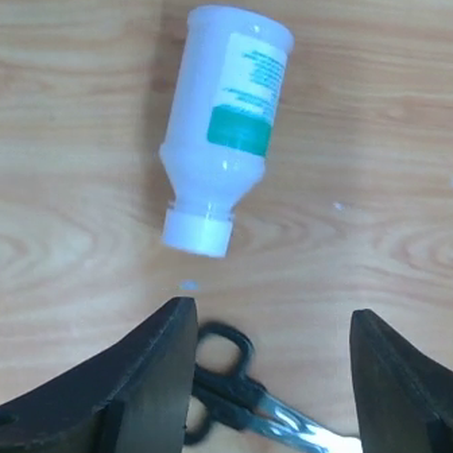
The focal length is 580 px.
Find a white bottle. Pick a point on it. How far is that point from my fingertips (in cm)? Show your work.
Where the fingertips would meet: at (270, 314), depth ≈ 14.9 cm
White bottle: at (236, 47), depth ≈ 23.0 cm
Forward = object depth - fingertip depth = 23.0 - 14.9 = 8.1 cm
Right of the fingertips ≈ -1.4 cm
Down from the fingertips ≈ -9.5 cm
Distance = √(forward² + right² + down²) = √(8.1² + (-1.4)² + (-9.5)²) = 12.6 cm
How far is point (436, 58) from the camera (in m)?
0.292
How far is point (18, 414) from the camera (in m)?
0.075
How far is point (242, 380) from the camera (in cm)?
28.6
